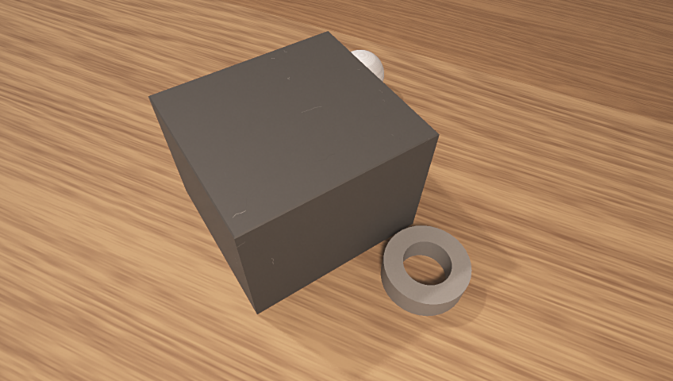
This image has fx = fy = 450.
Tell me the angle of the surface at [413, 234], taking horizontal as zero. Approximately 0 degrees
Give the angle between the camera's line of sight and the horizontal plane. Approximately 53 degrees
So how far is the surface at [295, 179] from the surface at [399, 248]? Approximately 10 centimetres
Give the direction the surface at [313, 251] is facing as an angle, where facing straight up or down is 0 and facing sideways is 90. Approximately 90 degrees
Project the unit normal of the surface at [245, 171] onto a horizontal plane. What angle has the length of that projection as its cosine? Approximately 90 degrees
